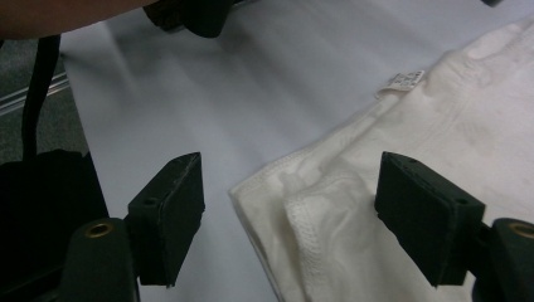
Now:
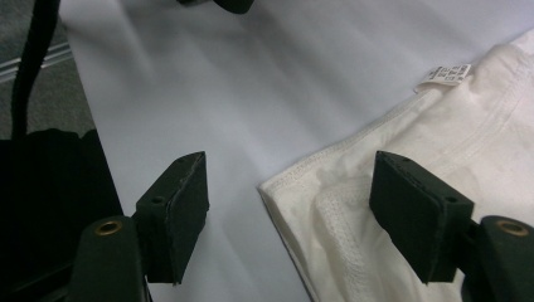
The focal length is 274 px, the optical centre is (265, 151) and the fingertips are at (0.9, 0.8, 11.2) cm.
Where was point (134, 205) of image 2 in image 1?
[125, 208]
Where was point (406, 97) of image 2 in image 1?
[368, 103]
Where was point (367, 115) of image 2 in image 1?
[333, 120]
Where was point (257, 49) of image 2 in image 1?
[234, 66]
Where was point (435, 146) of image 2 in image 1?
[388, 147]
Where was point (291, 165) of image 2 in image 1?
[258, 170]
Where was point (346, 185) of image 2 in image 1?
[307, 185]
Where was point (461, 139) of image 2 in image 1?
[413, 139]
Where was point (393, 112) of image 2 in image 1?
[354, 118]
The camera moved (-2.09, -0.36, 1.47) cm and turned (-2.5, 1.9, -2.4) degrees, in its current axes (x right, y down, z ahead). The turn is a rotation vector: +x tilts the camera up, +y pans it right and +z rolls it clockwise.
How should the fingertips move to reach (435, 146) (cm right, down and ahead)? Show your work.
Same point in image 1: (388, 147)
Lens distortion: small
Without the rotation = (388, 147) rotated by (2.5, -1.9, 2.4) degrees = (378, 140)
Parallax in x = 378 - 435 = -57 px
Pixels from centre = 378 - 265 = 113 px
Depth = (focal length × move right - pixels from centre × move ahead) / parallax = (274 × (-2.09) - 113 × 1.47) / (-57) = (-572.66 - 166.11) / (-57) = -738.77 / (-57) = 13.0 cm
Right of the camera = (x - centre x) × depth / focal length = (435 - 265) × 13.0 / 274 = 8.1 cm
Down from the camera = (y - centre y) × depth / focal length = (146 - 151) × 13.0 / 274 = -0.2 cm
Offset = (right, down, depth) - fingertips = (8.1, -0.2, 13.0) - (0.9, 0.8, 11.2) = (7.2, -1.0, 1.8) cm
Is that point where the fingertips would close? no
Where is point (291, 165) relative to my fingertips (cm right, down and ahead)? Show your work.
Same point in image 1: (258, 170)
Lens distortion: small
Without the rotation = (258, 170) rotated by (2.5, -1.9, 2.4) degrees = (248, 158)
Parallax in x = 248 - 291 = -43 px
Pixels from centre = 248 - 265 = -17 px
Depth = (focal length × move right - pixels from centre × move ahead) / parallax = (274 × (-2.09) - (-17) × 1.47) / (-43) = (-572.66 - (-24.99)) / (-43) = -547.67 / (-43) = 12.7 cm
Right of the camera = (x - centre x) × depth / focal length = (291 - 265) × 12.7 / 274 = 1.2 cm
Down from the camera = (y - centre y) × depth / focal length = (165 - 151) × 12.7 / 274 = 0.6 cm
Offset = (right, down, depth) - fingertips = (1.2, 0.6, 12.7) - (0.9, 0.8, 11.2) = (0.3, -0.2, 1.5) cm
Is that point where the fingertips would close? maybe
